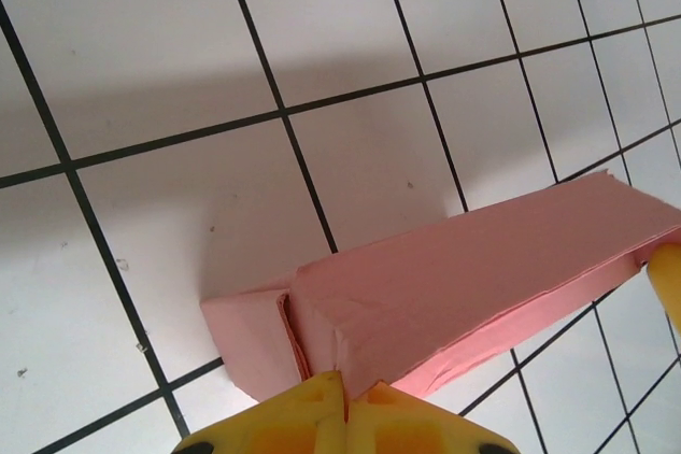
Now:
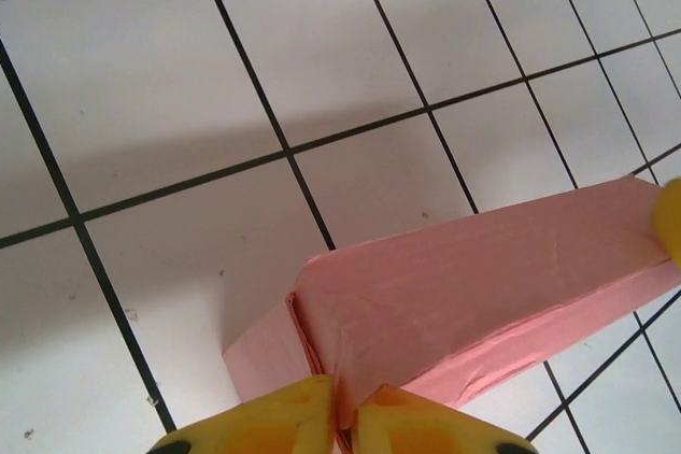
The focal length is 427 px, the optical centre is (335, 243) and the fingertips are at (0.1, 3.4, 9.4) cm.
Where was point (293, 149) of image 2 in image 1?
[288, 109]
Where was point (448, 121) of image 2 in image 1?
[441, 94]
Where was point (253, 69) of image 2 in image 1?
[247, 8]
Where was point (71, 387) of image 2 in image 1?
[63, 331]
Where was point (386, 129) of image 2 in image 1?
[381, 96]
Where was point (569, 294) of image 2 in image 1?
[542, 288]
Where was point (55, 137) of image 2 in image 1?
[45, 75]
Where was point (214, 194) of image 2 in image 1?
[209, 148]
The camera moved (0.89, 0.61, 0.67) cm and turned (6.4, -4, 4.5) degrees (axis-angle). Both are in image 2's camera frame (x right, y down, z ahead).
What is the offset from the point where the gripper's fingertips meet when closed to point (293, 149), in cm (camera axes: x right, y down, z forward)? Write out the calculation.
Same point in image 1: (288, 109)
Lens distortion: small
With the camera's turn undone = (288, 109) rotated by (-6.4, 4, -4.5) degrees = (311, 163)
Parallax in x = 311 - 293 = 18 px
Pixels from centre = 311 - 335 = -24 px
Depth = (focal length * move right - pixels from centre * move ahead) / parallax = (427 * 0.89 - (-24) * 0.67) / 18 = (380.03 - (-16.08)) / 18 = 396.11 / 18 = 22.0 cm
Right of the camera = (x - centre x) * depth / focal length = (293 - 335) * 22.0 / 427 = -2.2 cm
Down from the camera = (y - centre y) * depth / focal length = (149 - 243) * 22.0 / 427 = -4.8 cm
Offset = (right, down, depth) - fingertips = (-2.2, -4.8, 22.0) - (0.1, 3.4, 9.4) = (-2.3, -8.2, 12.6) cm
Is that point where the fingertips would close? no
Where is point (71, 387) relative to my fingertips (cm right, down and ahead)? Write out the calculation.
Same point in image 1: (63, 331)
Lens distortion: small
With the camera's turn undone = (63, 331) rotated by (-6.4, 4, -4.5) degrees = (105, 397)
Parallax in x = 105 - 71 = 34 px
Pixels from centre = 105 - 335 = -230 px
Depth = (focal length * move right - pixels from centre * move ahead) / parallax = (427 * 0.89 - (-230) * 0.67) / 34 = (380.03 - (-154.1)) / 34 = 534.13 / 34 = 15.7 cm
Right of the camera = (x - centre x) * depth / focal length = (71 - 335) * 15.7 / 427 = -9.7 cm
Down from the camera = (y - centre y) * depth / focal length = (387 - 243) * 15.7 / 427 = 5.3 cm
Offset = (right, down, depth) - fingertips = (-9.7, 5.3, 15.7) - (0.1, 3.4, 9.4) = (-9.8, 1.9, 6.3) cm
Is that point where the fingertips would close? no
